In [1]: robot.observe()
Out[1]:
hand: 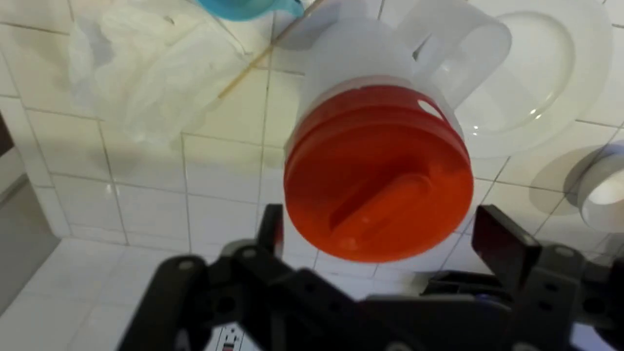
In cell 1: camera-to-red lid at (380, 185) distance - 21.2 centimetres
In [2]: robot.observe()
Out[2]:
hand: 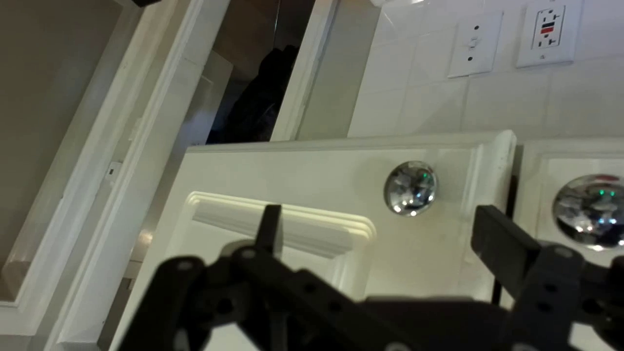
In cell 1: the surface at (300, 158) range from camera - 21.4 centimetres
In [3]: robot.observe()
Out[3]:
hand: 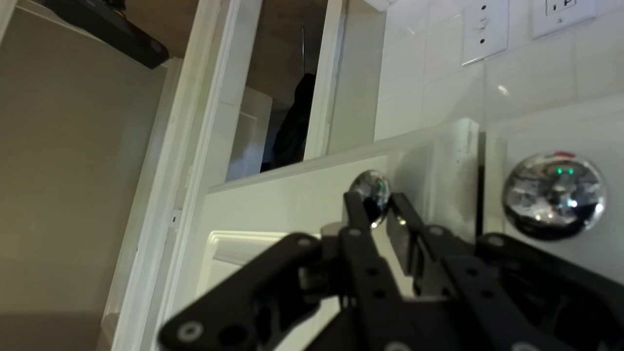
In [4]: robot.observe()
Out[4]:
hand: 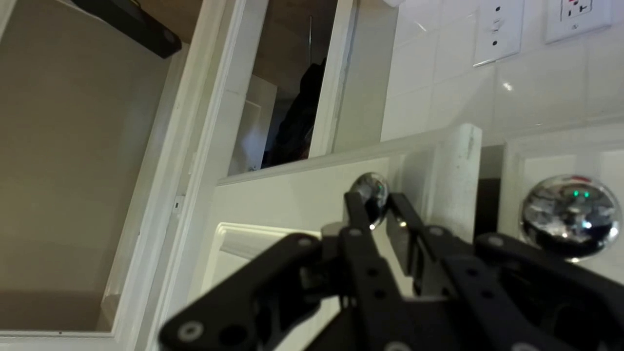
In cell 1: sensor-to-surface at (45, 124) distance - 50.0 centimetres
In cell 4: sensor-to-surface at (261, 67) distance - 309.6 centimetres
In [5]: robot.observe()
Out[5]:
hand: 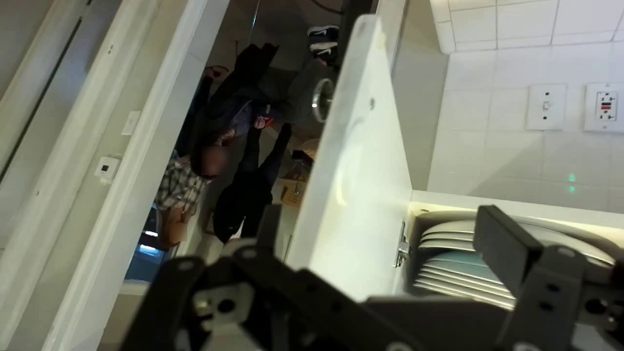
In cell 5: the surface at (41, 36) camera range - 237.2 centimetres
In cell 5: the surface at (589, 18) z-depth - 75.0 centimetres
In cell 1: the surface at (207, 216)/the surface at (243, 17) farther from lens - The surface at (207, 216)
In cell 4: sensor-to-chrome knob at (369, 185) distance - 18.6 centimetres
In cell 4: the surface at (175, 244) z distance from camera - 157.5 centimetres
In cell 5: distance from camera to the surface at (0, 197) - 200.9 centimetres
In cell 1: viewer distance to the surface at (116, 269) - 61.2 centimetres
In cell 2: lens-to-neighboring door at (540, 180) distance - 17.6 centimetres
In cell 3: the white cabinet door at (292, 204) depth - 28.1 centimetres
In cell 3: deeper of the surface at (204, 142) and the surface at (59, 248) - The surface at (59, 248)
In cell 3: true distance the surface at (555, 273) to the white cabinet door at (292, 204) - 19.8 centimetres
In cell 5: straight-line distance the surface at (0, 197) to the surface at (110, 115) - 100.0 centimetres
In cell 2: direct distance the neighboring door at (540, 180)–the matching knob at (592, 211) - 3.3 centimetres
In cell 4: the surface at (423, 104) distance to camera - 64.9 centimetres
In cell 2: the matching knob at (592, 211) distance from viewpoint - 14.6 centimetres
